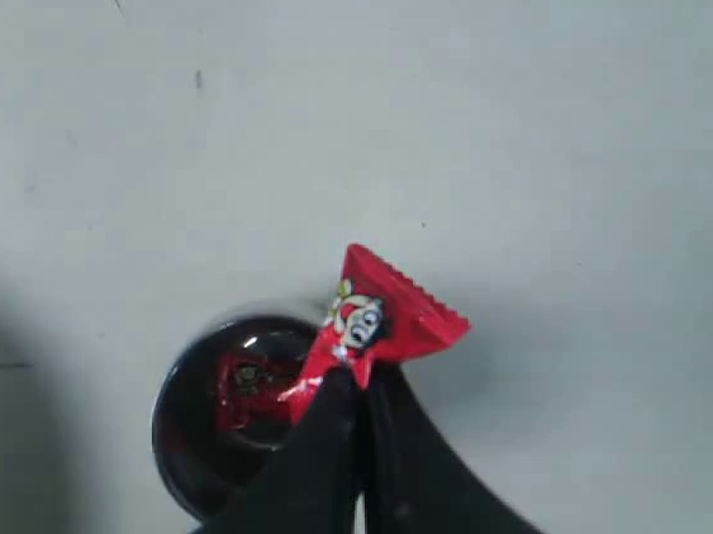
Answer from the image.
Question: Work out how far the point at x=364, y=470 is from the camera's viewpoint. Answer in centimeters.
Answer: 10.3 centimeters or so.

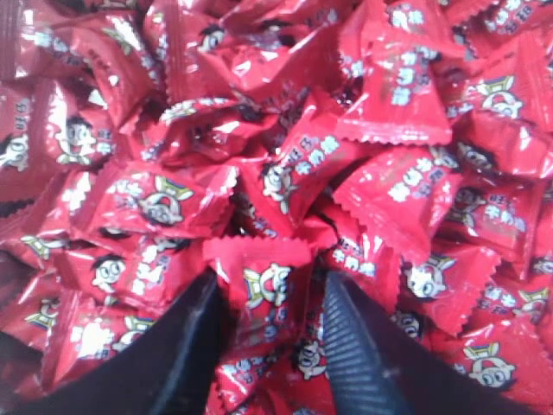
Question: Work out how far the red candies at x=389, y=113 is from the camera's viewpoint. Answer in centimeters.
Answer: 11.6 centimeters or so.

